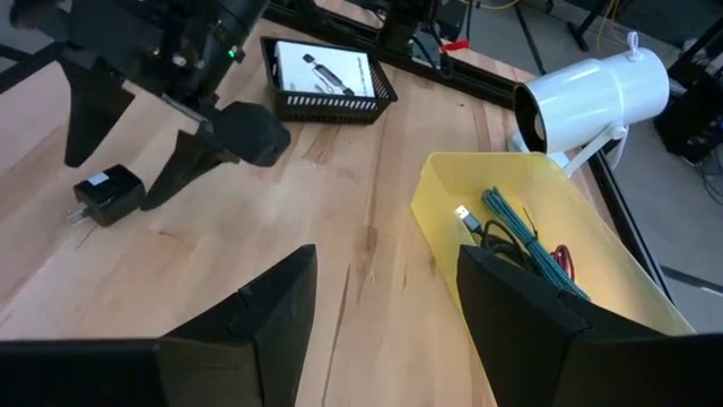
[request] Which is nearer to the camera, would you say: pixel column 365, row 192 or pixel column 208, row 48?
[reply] Pixel column 208, row 48
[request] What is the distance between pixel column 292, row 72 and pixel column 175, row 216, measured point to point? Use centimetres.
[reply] 20.8 centimetres
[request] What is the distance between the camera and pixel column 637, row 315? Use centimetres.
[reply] 36.3 centimetres
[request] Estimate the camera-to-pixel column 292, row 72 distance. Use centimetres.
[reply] 42.3 centimetres
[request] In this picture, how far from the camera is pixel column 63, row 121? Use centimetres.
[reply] 34.9 centimetres
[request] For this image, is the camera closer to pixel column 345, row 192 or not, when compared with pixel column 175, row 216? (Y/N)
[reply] N
